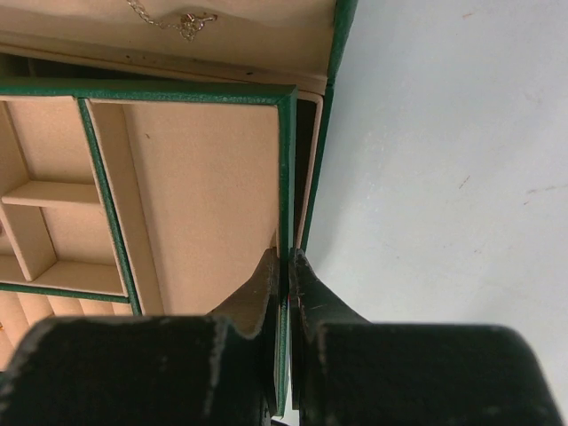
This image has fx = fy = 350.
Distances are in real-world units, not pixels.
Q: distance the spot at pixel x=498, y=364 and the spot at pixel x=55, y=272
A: My estimate is 0.18 m.
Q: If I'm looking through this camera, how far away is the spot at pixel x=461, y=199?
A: Roughly 0.21 m from the viewpoint.
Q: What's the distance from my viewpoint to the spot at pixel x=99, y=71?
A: Around 0.15 m.
